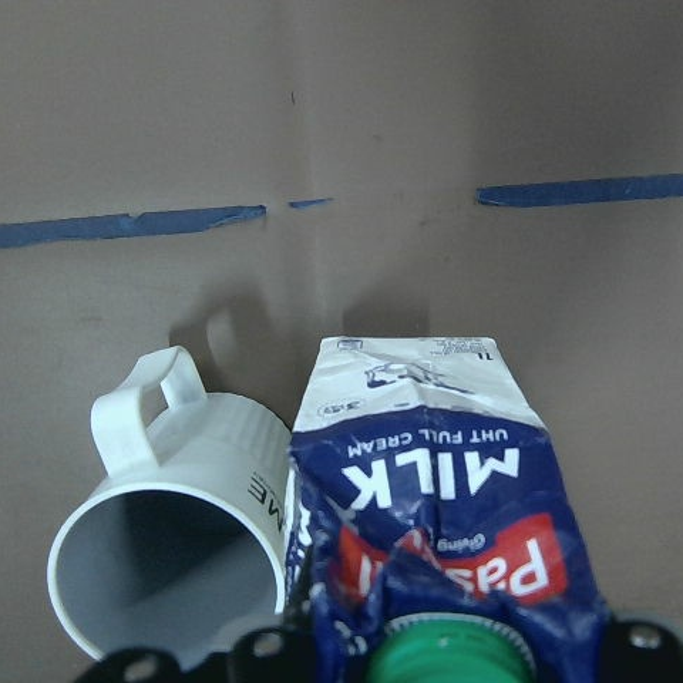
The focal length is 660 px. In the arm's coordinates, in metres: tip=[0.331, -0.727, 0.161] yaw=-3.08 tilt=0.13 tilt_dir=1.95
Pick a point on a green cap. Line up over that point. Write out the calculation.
Green cap: pixel (444, 659)
Going straight down, the gripper lands at: (400, 392)
Error right in the image ≈ -0.003 m
Error up in the image ≈ 0.011 m, ignoring height (the point only appears below the landing spot because of the viewpoint)
Image right, in the arm's axes = (cos(yaw), sin(yaw)) = (cos(-3.08), sin(-3.08)) = (-0.998, -0.062)
Image up, in the arm's axes = (-sin(yaw), cos(yaw)) = (0.062, -0.998)
Move = error right · image right + error up · image up = -0.003 · (-0.998, -0.062) + 0.011 · (0.062, -0.998) = (0.004, -0.011) m
Goal = tip + move = (0.331, -0.727) + (0.004, -0.011) = (0.335, -0.738) m
Length of the move = √(0.004² + (-0.011)²) = 0.012 m
Lined up already (within 0.02 m)? 0.012 < 0.02, so yes
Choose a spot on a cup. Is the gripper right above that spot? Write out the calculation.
Cup: pixel (177, 547)
Going straight down, the gripper lands at: (400, 392)
Error right in the image ≈ -0.105 m
Error up in the image ≈ -0.064 m
Image right, in the arm's axes = (cos(yaw), sin(yaw)) = (cos(-3.08), sin(-3.08)) = (-0.998, -0.062)
Image up, in the arm's axes = (-sin(yaw), cos(yaw)) = (0.062, -0.998)
Move = error right · image right + error up · image up = -0.105 · (-0.998, -0.062) + (-0.064) · (0.062, -0.998) = (0.101, 0.070) m
Goal = tip + move = (0.331, -0.727) + (0.101, 0.070) = (0.432, -0.657) m
Length of the move = √(0.101² + 0.070²) = 0.123 m
Lined up (within 0.02 m)? 0.123 ≥ 0.02, so no
